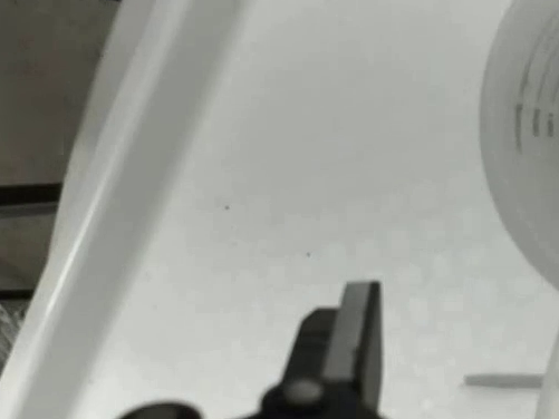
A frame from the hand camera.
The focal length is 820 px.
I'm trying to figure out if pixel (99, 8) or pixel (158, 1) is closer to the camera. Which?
pixel (158, 1)

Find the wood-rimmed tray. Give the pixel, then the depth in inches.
wood-rimmed tray not visible

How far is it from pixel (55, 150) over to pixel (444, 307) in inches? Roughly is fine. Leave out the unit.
50

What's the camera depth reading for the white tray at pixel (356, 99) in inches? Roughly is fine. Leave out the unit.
11

